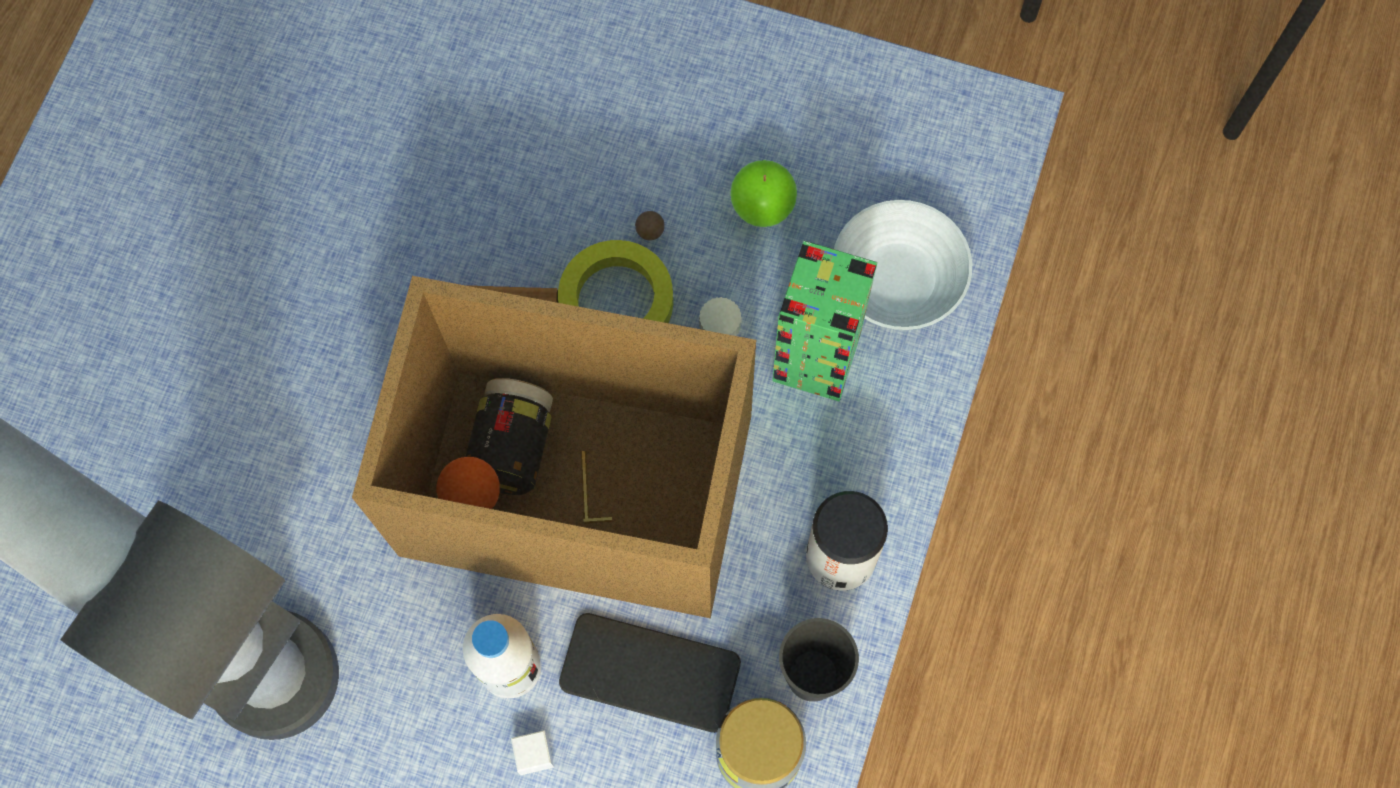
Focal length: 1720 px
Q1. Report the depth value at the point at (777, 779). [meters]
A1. 1.46

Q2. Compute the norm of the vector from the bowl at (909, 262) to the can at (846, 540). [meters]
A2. 0.34

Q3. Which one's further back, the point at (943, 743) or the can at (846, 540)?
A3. point at (943, 743)

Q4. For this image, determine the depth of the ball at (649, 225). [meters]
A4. 1.70

